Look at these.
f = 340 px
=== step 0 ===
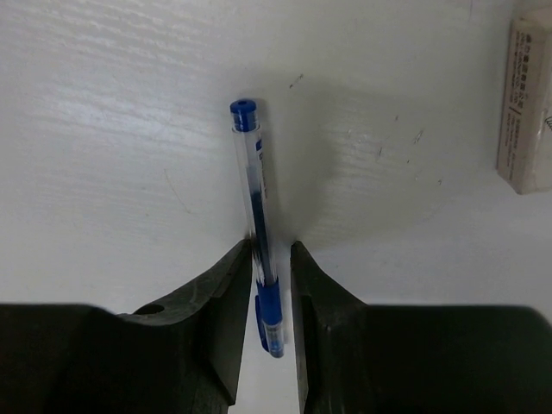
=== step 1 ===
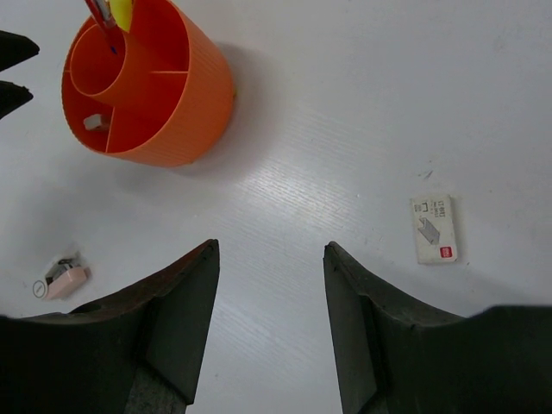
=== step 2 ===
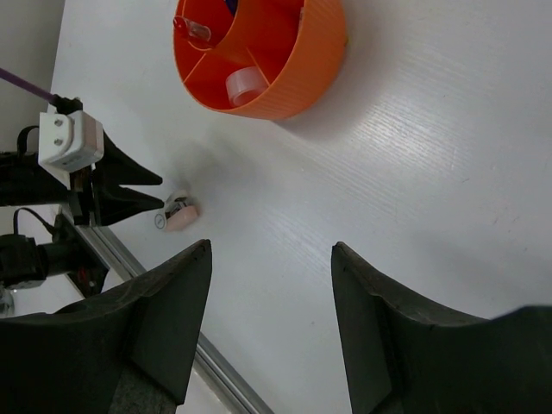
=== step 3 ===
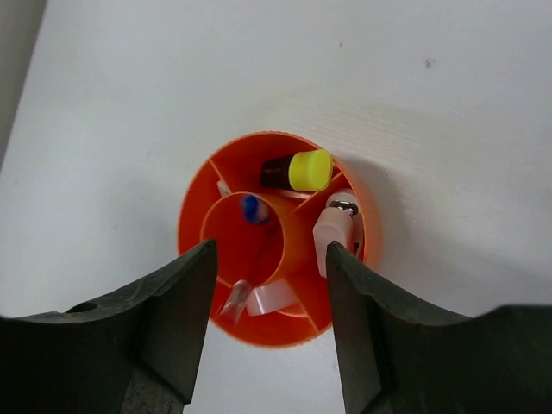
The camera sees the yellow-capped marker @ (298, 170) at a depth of 21.9 centimetres.
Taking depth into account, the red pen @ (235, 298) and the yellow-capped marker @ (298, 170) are 8.8 centimetres apart.
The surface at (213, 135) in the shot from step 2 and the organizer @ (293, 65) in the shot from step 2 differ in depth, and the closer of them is the organizer @ (293, 65) in the shot from step 2.
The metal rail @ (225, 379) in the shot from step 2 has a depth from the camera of 45.3 centimetres.
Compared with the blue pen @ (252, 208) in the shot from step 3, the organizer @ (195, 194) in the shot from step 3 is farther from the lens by 4.7 centimetres.
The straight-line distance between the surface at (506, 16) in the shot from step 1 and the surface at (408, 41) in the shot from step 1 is 7.7 centimetres.
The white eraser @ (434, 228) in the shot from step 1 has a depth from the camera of 27.1 centimetres.
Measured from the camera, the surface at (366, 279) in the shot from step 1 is 9.8 centimetres away.
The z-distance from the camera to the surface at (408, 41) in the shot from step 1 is 30.4 centimetres.
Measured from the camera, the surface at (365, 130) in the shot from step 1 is 31.1 centimetres away.
